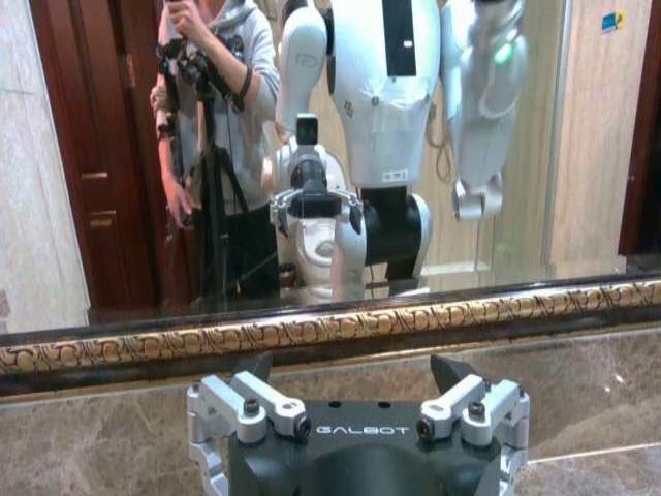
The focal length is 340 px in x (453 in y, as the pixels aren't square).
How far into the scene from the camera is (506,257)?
243.1 cm

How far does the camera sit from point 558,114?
1.96 meters

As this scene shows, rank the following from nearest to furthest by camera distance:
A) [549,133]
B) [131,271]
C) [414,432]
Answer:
1. [414,432]
2. [131,271]
3. [549,133]

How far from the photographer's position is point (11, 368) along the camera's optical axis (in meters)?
0.32

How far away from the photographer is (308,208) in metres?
0.53

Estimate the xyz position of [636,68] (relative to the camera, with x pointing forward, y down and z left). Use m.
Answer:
(1.536, -0.628, -1.388)

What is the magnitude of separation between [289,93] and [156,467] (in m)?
0.65

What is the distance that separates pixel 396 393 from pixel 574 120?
81.04 inches

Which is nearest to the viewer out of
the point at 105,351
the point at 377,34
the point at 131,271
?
the point at 105,351

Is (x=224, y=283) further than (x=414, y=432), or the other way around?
(x=224, y=283)

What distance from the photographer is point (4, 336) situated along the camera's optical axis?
1.063 ft

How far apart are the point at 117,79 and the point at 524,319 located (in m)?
1.64

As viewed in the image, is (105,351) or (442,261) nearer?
(105,351)

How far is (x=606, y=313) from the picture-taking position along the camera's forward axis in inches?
14.30

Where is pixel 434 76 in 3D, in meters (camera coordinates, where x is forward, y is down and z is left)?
(0.783, -0.307, -0.234)

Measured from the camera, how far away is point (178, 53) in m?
1.14

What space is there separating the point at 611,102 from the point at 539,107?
0.46 metres

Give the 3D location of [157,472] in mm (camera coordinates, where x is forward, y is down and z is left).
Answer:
(358, 180, 192)

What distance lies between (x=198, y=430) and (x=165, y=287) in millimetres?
1573

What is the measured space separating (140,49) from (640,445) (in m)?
1.78

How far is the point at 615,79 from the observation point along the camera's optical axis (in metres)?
1.63

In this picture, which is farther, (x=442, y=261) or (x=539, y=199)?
(x=442, y=261)

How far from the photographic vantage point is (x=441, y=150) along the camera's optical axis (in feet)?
8.64
